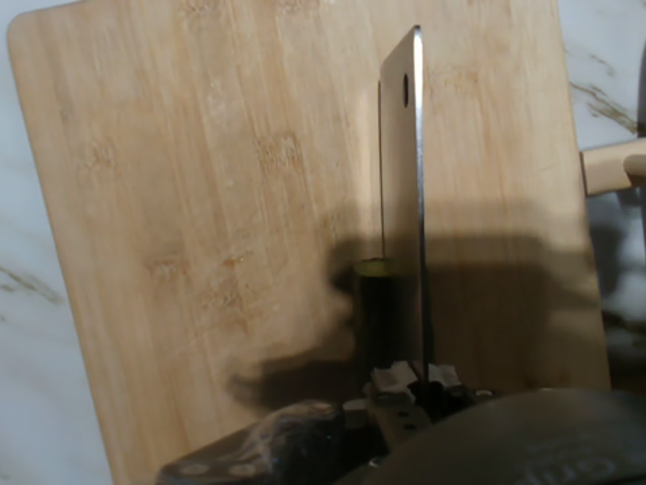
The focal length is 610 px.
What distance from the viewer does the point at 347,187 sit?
27.0cm

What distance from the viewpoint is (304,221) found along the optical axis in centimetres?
27.2

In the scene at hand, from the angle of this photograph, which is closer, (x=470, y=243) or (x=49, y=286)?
(x=470, y=243)

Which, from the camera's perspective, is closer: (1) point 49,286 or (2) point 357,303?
(2) point 357,303

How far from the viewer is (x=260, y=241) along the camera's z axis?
27.3 centimetres

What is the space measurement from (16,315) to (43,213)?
5.3cm

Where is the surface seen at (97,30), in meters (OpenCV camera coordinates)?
(-0.097, -0.091, 0.261)

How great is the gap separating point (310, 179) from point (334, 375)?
0.091 m

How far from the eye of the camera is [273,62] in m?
0.263

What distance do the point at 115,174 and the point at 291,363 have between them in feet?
0.382

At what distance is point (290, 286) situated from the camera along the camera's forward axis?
10.87 inches

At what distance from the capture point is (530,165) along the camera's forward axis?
10.55 inches

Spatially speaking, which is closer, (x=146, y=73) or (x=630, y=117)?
(x=146, y=73)

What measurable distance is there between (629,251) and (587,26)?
105 mm

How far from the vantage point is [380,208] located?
0.271m

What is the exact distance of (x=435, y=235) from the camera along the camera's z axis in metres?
0.273

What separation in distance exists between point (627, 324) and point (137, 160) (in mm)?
242

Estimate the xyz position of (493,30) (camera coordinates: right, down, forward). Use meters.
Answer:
(0.072, -0.089, 0.261)

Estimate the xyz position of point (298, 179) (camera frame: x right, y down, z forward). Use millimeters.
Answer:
(-11, -28, 270)

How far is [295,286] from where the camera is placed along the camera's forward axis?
27.6 centimetres

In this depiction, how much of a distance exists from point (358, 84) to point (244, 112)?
0.051 meters
